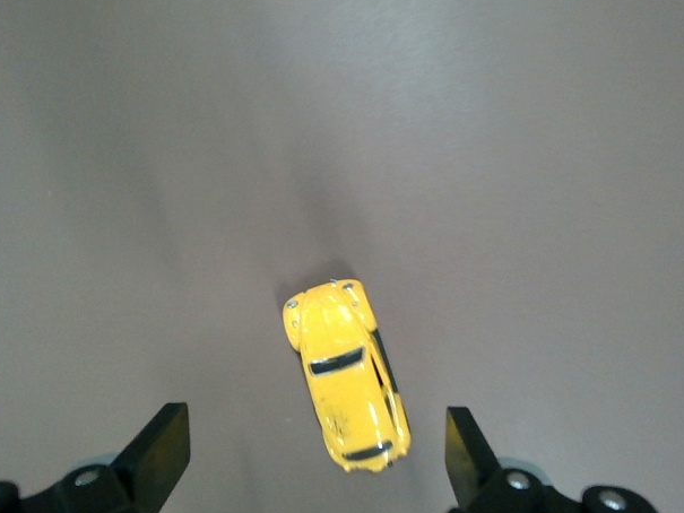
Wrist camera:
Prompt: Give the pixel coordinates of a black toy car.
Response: Not in this picture

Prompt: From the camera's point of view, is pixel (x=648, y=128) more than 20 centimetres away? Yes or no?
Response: Yes

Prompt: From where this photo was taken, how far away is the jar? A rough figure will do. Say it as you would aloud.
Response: Jar not visible

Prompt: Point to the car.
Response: (x=344, y=372)

